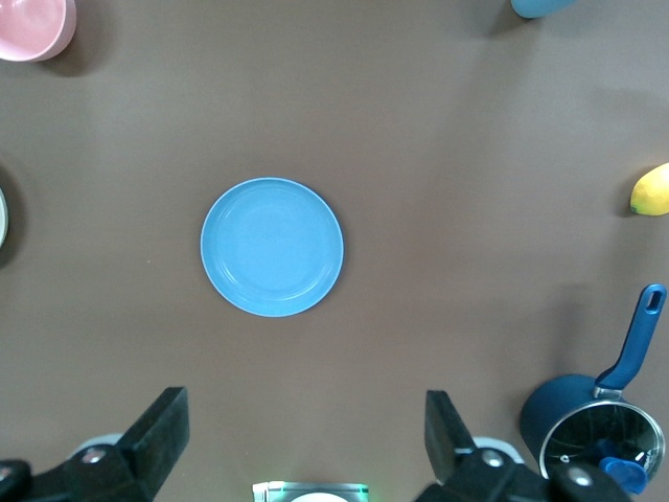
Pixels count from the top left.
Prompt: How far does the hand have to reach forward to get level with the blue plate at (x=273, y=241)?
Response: Around 42.8 cm.

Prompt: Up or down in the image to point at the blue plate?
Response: Up.

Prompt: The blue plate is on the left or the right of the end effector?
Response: Left.

